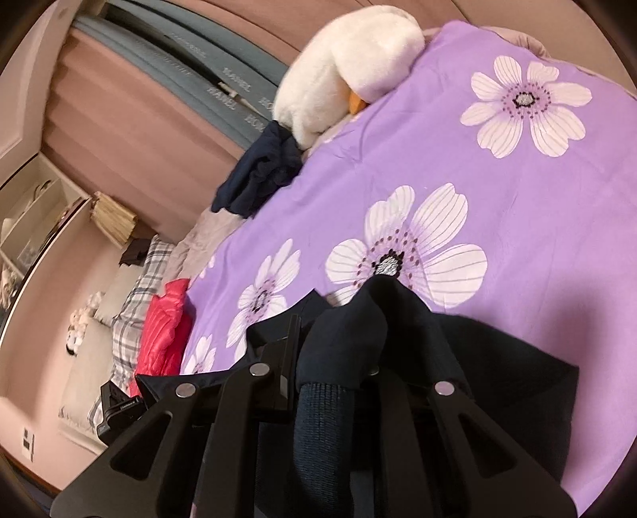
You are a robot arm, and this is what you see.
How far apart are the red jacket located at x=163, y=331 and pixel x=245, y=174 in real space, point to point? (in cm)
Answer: 61.3 cm
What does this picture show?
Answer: A gripper holds a dark garment over a bed with a purple flowered cover, with a white plush toy, a small dark cloth and a shiny red item nearby, and curtains and shelving behind.
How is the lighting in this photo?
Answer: The scene is evenly and softly lit, with no harsh glare.
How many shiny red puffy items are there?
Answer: One
